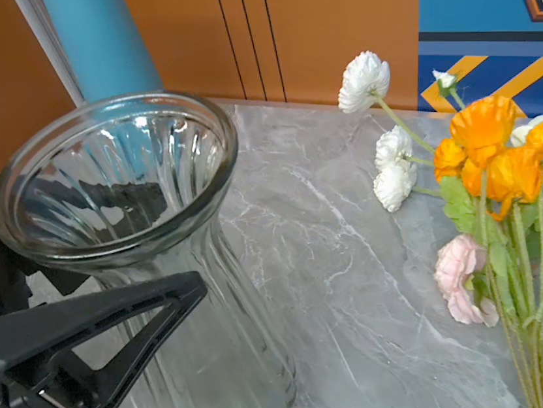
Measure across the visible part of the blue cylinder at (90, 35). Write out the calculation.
Physical span ≈ 7.6 cm
Edge pixels: (63, 47), (132, 18)
Apparent span = √((132 - 63)² + (47 - 18)²) = 75 px
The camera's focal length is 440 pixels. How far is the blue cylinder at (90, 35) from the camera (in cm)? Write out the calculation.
Distance from the camera = focal length · physical span / apparent span = 440 · 7.6 / 75 = 44.6 cm
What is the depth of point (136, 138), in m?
0.22
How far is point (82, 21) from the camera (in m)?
0.44
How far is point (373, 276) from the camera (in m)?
0.41
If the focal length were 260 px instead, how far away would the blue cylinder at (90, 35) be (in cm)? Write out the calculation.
Distance from the camera = focal length · physical span / apparent span = 260 · 7.6 / 75 = 26.3 cm
